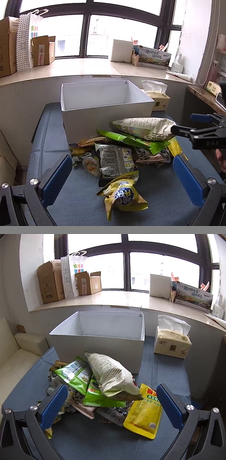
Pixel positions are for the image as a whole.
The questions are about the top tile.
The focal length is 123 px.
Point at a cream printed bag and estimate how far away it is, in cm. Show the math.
Position in the image: (145, 128)
Edge pixels: (142, 138), (144, 117)
Size in pixels = √((144 - 142)² + (138 - 117)²) = 21 px
Physical size ≈ 5.6 cm
Depth = focal length × physical size / size in pixels = 123 × 5.6 / 21 = 32.8 cm
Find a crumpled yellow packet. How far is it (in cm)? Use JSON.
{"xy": [123, 197], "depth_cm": 19.0}
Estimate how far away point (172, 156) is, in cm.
34.9
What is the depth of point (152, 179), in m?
0.292
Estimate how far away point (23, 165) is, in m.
0.682
